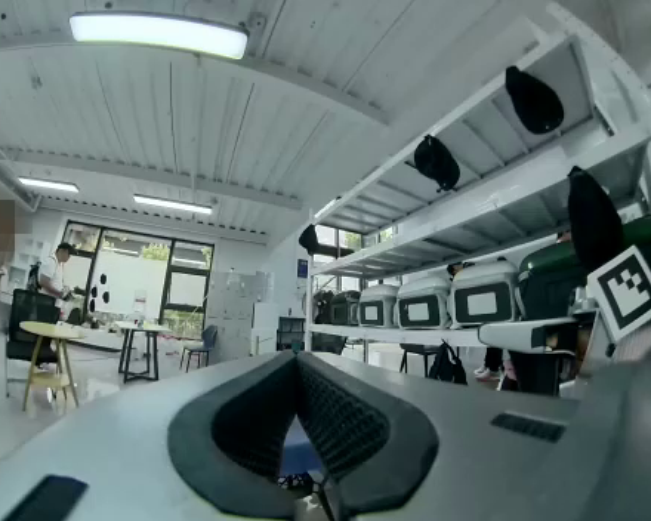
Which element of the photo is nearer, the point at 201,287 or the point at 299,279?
the point at 201,287

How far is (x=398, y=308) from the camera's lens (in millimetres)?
1150

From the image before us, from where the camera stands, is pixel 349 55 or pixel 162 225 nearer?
pixel 349 55

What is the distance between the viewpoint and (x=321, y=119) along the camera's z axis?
195.0cm

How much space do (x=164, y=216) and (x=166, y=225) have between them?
20.3 cm

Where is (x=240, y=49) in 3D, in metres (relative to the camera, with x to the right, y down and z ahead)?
(-0.456, -1.238, 0.921)

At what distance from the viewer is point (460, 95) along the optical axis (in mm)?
1346

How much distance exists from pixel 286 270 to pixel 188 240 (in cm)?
229.7

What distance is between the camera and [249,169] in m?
2.641

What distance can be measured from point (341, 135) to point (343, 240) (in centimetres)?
429.2

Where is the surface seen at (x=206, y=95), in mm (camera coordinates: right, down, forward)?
(-1028, -1486, 1511)

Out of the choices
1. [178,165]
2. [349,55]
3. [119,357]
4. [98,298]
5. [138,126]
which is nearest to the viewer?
[349,55]

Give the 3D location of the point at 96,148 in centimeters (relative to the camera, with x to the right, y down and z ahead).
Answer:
(-286.3, -140.7, 174.3)

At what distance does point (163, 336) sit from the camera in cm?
340.3

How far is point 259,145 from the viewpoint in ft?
7.391

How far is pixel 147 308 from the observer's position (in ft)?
11.585

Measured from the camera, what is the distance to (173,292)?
154.10 inches

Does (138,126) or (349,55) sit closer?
(349,55)

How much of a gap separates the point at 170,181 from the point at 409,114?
9.677 feet

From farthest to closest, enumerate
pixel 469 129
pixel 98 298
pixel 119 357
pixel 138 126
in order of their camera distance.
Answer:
pixel 98 298 → pixel 119 357 → pixel 138 126 → pixel 469 129

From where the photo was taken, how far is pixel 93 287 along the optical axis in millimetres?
3012

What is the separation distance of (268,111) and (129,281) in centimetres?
419.3

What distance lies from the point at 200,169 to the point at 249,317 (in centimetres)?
281.7
